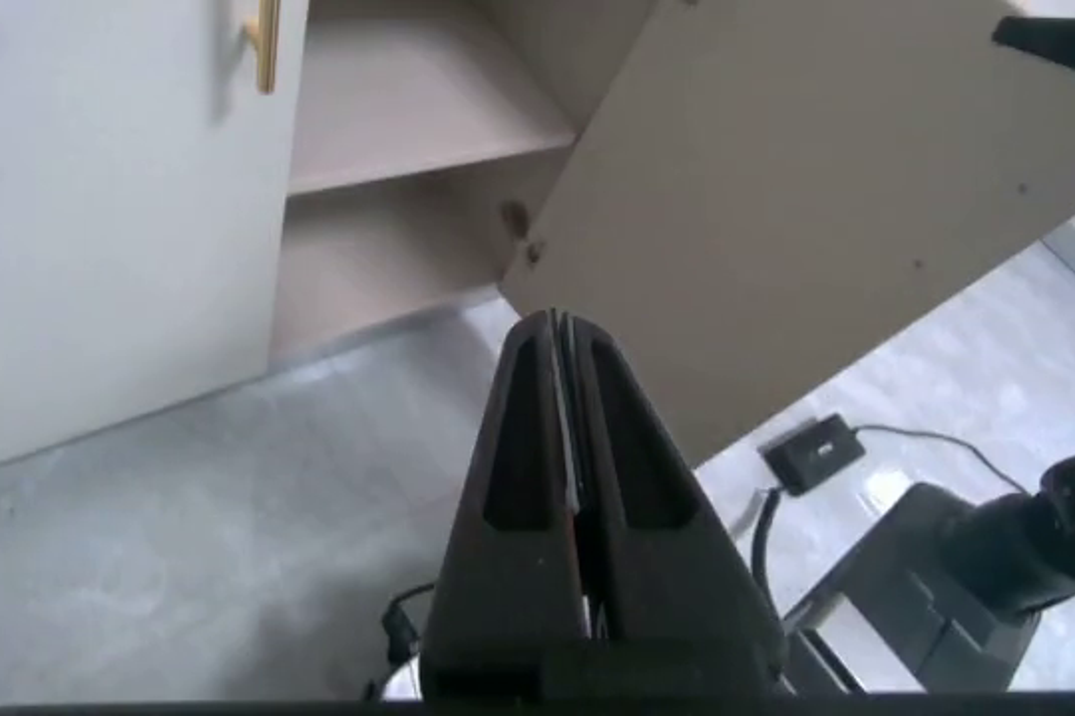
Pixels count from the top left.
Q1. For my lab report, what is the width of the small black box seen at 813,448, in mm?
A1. ~105 mm.

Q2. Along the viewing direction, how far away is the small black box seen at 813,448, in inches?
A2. ~48.1 in.

